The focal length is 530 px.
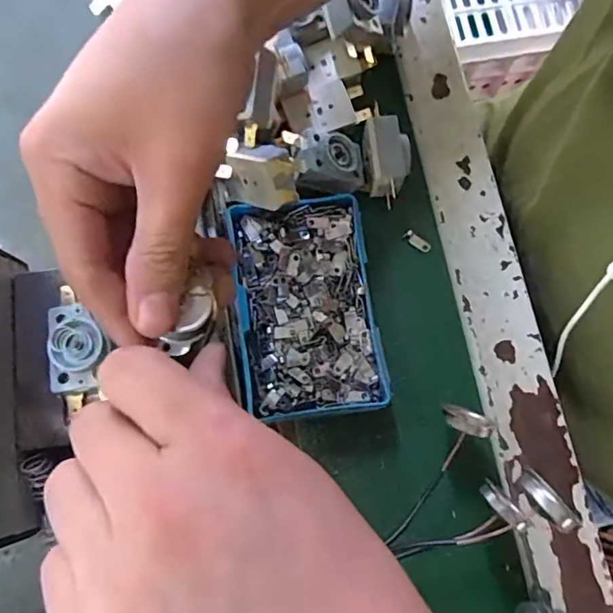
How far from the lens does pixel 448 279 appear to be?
302 millimetres

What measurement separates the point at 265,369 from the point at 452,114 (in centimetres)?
19.1

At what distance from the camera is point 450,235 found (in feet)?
1.004

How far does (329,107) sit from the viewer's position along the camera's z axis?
303 mm

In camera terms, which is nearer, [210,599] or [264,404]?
[210,599]

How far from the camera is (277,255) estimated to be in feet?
0.959

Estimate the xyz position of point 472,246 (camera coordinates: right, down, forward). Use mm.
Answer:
(95, -34, 305)

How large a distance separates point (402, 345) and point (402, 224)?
0.070 meters

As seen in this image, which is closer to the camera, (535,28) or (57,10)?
(57,10)

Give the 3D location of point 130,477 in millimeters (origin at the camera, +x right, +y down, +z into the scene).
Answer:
(-47, 46, 142)

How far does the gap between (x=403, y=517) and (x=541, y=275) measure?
0.159 m

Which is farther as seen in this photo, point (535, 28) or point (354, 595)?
point (535, 28)

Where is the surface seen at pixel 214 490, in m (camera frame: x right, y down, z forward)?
(-0.023, 0.046, 0.133)

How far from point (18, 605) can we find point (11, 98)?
10.20 inches

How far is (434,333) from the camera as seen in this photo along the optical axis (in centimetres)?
29.9

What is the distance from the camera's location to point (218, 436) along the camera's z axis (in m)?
0.143

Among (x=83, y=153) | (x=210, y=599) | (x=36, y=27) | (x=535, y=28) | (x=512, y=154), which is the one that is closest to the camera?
(x=210, y=599)

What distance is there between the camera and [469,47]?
576 millimetres

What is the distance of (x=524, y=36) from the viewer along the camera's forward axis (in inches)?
22.72

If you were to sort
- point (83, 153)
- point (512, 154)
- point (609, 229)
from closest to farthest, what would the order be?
1. point (83, 153)
2. point (609, 229)
3. point (512, 154)

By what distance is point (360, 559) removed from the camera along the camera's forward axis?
14.5cm

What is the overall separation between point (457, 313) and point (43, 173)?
217 millimetres

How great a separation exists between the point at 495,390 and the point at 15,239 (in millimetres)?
265
